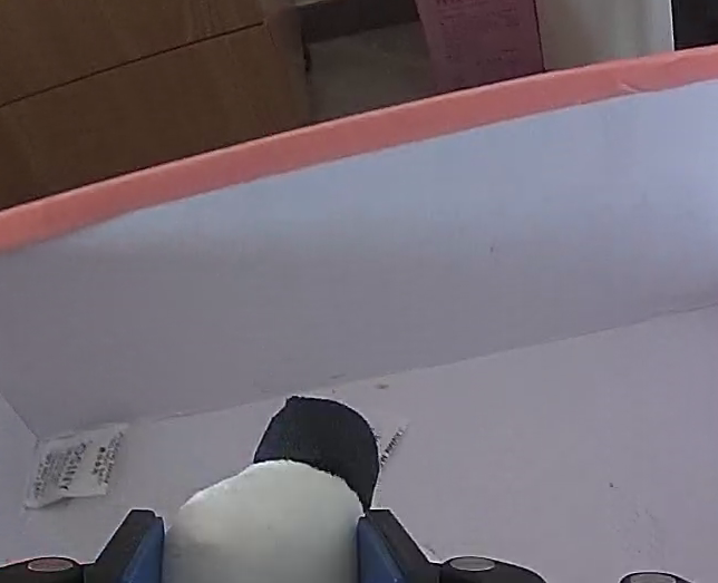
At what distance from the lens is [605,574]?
0.783 ft

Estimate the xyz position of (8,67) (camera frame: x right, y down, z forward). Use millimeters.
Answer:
(-350, -231, 768)

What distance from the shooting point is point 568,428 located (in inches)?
10.97

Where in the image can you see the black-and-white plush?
(269, 582)

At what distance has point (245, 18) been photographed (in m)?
0.773

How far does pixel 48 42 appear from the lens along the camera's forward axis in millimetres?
758

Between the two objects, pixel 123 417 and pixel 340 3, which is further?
pixel 340 3

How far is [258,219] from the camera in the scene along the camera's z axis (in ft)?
0.824

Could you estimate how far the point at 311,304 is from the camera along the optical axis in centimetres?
28.0

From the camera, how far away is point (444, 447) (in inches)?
11.17

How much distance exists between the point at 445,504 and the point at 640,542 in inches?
2.61

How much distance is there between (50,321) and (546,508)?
178 mm

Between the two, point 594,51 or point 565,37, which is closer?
point 594,51

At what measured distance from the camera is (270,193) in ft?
0.805

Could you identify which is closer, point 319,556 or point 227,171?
point 319,556

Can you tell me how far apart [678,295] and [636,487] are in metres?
0.076

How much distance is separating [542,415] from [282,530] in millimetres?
177

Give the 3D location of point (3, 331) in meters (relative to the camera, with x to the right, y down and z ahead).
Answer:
(-0.124, 0.013, 0.272)
